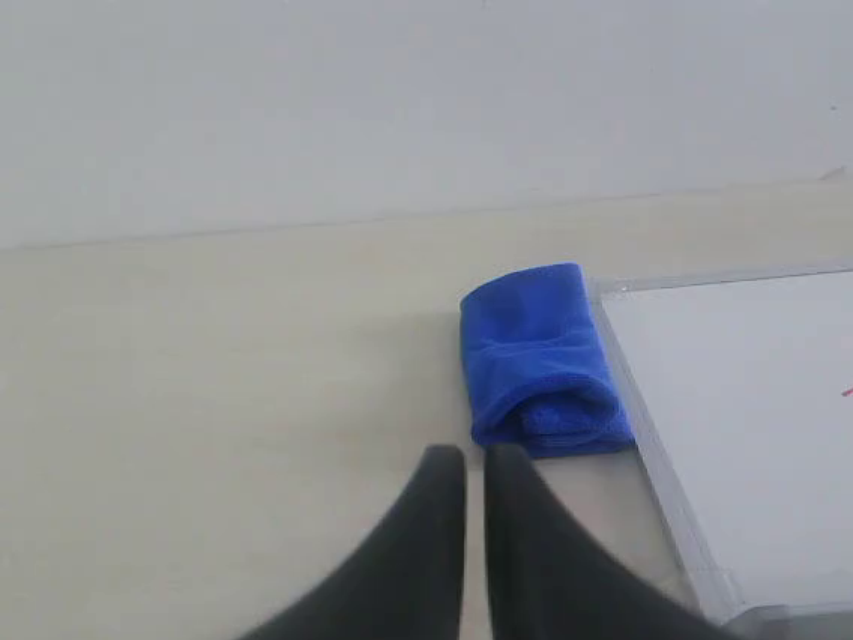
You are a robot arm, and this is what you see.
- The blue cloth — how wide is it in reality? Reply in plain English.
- That'd be about 8.1 cm.
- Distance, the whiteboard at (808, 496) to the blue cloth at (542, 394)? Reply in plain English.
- ~14.1 cm
